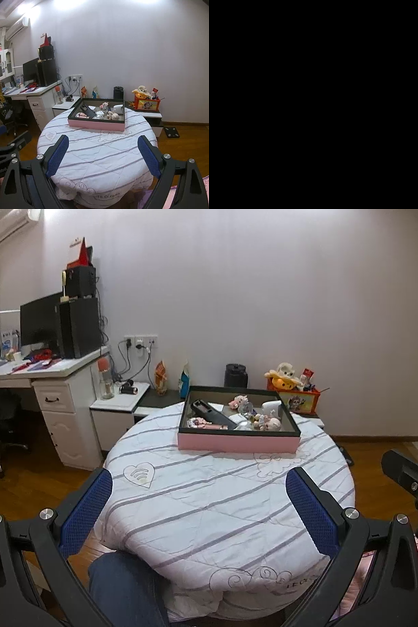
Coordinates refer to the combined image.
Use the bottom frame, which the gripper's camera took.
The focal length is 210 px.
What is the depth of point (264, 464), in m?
0.43
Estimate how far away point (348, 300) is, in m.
1.09
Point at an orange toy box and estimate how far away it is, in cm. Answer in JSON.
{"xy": [298, 399], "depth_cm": 122.2}
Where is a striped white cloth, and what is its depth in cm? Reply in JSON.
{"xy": [219, 507], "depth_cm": 33.5}
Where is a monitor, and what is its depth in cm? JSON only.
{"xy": [42, 327], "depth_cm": 120.6}
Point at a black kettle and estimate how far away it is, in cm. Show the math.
Pixel: (235, 375)
Endpoints: (224, 375), (247, 376)
Apparent size = sqrt((247 - 224)^2 + (376 - 375)^2) = 23 px
Physical size ≈ 15.0 cm
Depth = focal length * physical size / apparent size = 210 * 15.0 / 23 = 137.0 cm
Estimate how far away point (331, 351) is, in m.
1.29
